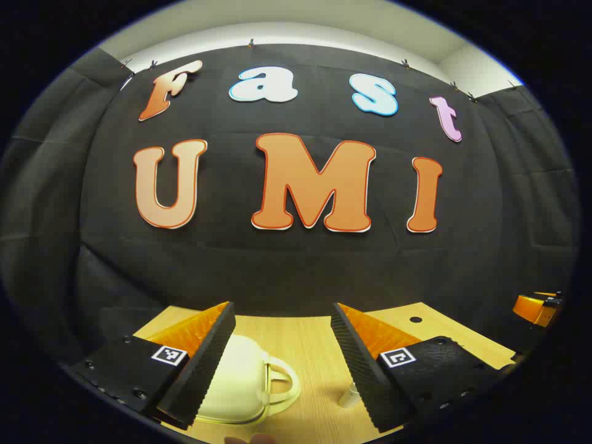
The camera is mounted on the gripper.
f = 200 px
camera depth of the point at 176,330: 0.087 m
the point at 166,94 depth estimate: 0.485 m
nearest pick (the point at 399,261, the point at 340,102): The point at 340,102
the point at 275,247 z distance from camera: 0.601 m
